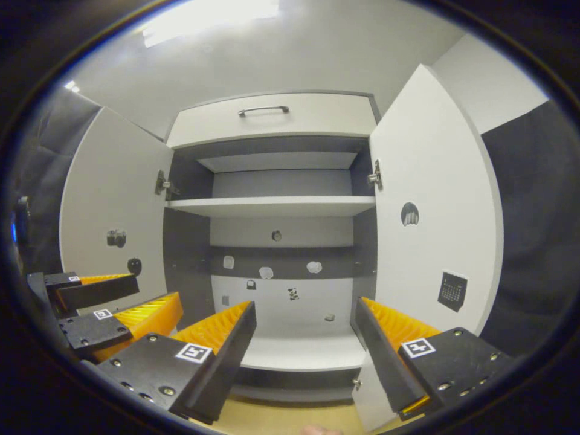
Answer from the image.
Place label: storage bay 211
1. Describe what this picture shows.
A wide fisheye view shows black and orange gripper fingers in front of an open cabinet with empty shelves and small stickers or markings on its inside surfaces.
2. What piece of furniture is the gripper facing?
An open white and grey cabinet.
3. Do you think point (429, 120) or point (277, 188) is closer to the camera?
point (429, 120)
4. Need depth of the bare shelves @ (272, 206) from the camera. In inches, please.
17.2 inches
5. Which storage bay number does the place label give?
The label gives storage bay 211.
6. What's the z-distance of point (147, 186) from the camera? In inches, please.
14.9 inches
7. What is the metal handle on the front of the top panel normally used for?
It is used for gripping and pulling the panel open.
